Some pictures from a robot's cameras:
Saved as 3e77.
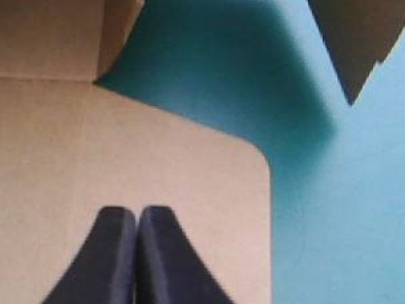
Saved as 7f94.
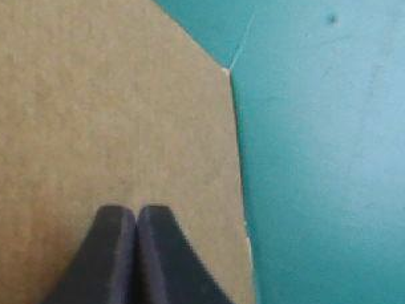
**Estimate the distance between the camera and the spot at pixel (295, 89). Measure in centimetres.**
Somewhere near 25.1 cm.

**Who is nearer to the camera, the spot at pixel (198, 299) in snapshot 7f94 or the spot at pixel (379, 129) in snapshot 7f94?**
It's the spot at pixel (198, 299) in snapshot 7f94.

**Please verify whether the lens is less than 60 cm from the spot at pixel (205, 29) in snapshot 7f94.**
yes

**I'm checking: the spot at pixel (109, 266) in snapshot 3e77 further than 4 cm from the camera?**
yes

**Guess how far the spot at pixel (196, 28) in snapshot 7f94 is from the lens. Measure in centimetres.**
Depth: 26.6 cm.

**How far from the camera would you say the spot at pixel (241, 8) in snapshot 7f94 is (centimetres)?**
Its depth is about 26.1 cm.

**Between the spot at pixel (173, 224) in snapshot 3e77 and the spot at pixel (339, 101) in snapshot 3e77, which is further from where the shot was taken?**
The spot at pixel (339, 101) in snapshot 3e77 is the more distant one.

